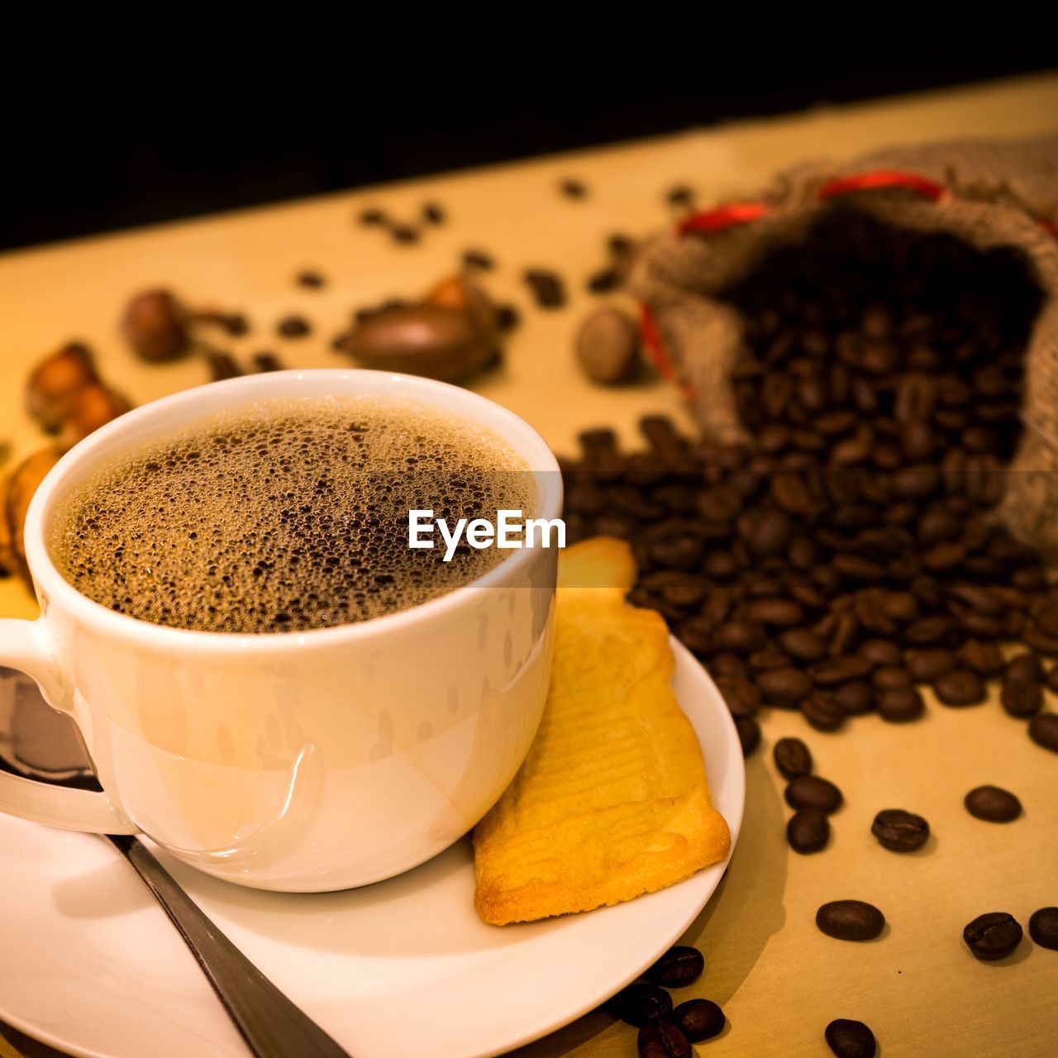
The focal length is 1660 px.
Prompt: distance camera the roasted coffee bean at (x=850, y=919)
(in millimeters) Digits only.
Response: 272

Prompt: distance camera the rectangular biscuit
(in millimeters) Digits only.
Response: 270

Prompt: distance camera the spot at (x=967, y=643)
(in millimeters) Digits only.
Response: 340

